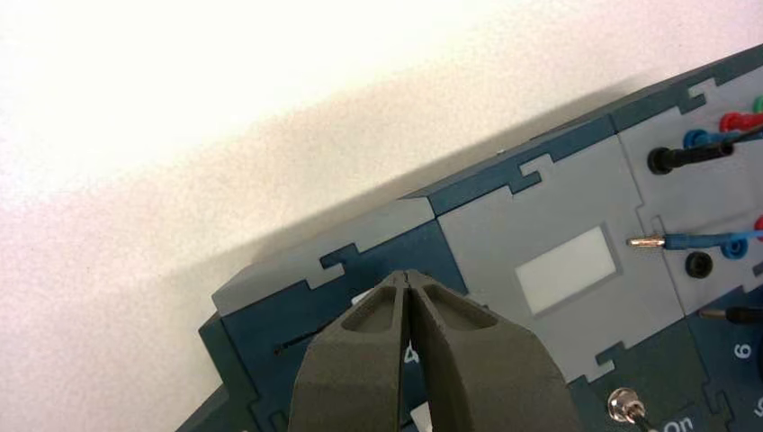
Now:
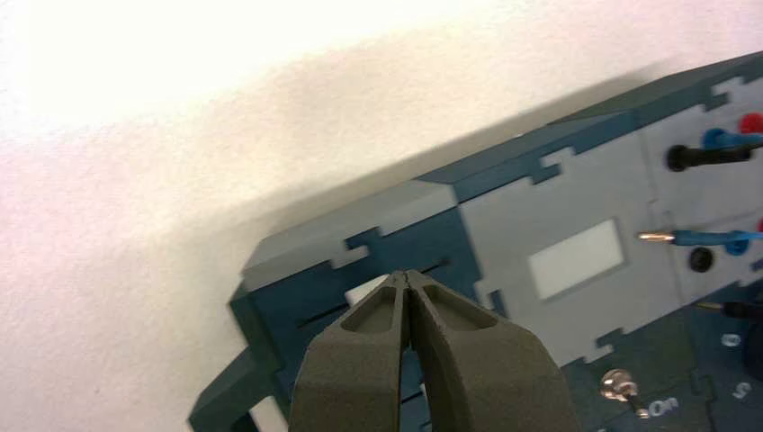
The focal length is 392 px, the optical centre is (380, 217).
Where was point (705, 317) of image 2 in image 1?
[712, 327]
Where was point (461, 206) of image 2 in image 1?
[439, 219]
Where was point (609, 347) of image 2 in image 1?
[611, 364]
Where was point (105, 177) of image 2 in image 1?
[85, 212]
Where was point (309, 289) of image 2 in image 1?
[284, 312]
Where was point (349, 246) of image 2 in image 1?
[326, 264]
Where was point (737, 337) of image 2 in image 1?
[747, 348]
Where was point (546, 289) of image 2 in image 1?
[537, 302]
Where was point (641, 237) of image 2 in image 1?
[632, 243]
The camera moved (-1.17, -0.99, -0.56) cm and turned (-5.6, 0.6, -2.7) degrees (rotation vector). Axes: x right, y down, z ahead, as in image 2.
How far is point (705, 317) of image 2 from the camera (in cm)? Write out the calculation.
Match in image 1: (712, 327)
Lens distortion: small
Corrected for the turn = (712, 327) rotated by (5.6, -0.6, 2.7) degrees = (693, 301)
Shift in y = 301 - 317 = -16 px
Pixels from centre = 301 - 217 = 84 px
Depth = (focal length × move down - pixels from centre × move ahead) / shift = (392 × (-0.99) - 84 × (-0.56)) / (-16) = (-388.08 - (-47.04)) / (-16) = -341.04 / (-16) = 21.3 cm
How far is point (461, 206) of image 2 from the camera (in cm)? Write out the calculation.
Match in image 1: (439, 219)
Lens distortion: small
Corrected for the turn = (439, 219) rotated by (5.6, -0.6, 2.7) degrees = (436, 183)
Shift in x = 436 - 461 = -25 px
Pixels from centre = 436 - 380 = 56 px
Depth = (focal length × move right - pixels from centre × move ahead) / shift = (392 × (-1.17) - 56 × (-0.56)) / (-25) = (-458.64 - (-31.36)) / (-25) = -427.28 / (-25) = 17.1 cm
